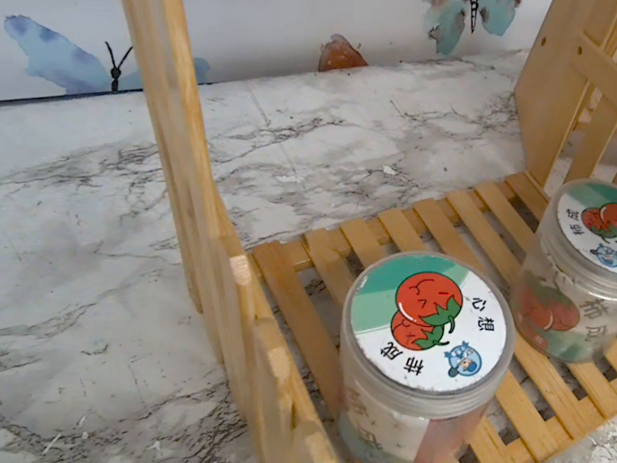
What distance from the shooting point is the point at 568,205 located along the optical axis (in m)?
0.30

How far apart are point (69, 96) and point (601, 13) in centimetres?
43.4

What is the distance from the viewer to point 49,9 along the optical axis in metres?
0.50

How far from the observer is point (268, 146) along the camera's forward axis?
0.49 meters

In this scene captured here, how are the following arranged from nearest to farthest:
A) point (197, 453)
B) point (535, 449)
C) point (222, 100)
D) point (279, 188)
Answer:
point (535, 449), point (197, 453), point (279, 188), point (222, 100)

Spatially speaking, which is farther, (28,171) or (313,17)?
(313,17)

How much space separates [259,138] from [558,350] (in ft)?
0.99

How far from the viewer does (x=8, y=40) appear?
0.50m

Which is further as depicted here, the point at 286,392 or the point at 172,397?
the point at 172,397

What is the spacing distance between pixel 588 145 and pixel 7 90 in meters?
0.46

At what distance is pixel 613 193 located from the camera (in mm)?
307

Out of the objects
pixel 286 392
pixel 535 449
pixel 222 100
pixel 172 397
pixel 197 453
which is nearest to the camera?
pixel 286 392

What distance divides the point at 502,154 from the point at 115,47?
343 millimetres

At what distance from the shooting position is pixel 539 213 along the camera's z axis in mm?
418

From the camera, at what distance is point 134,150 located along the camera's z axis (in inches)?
18.65

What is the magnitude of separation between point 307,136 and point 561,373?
290mm

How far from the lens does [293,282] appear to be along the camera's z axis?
0.37 meters

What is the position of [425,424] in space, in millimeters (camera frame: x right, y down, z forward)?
(53, 83, 233)

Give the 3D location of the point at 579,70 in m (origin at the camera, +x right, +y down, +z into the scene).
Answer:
(0.197, -0.114, 0.363)

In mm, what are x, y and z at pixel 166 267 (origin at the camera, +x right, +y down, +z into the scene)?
(-87, 25, 401)

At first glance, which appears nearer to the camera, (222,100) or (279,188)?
(279,188)

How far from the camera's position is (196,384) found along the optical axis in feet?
1.13

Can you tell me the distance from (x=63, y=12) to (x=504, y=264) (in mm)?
384
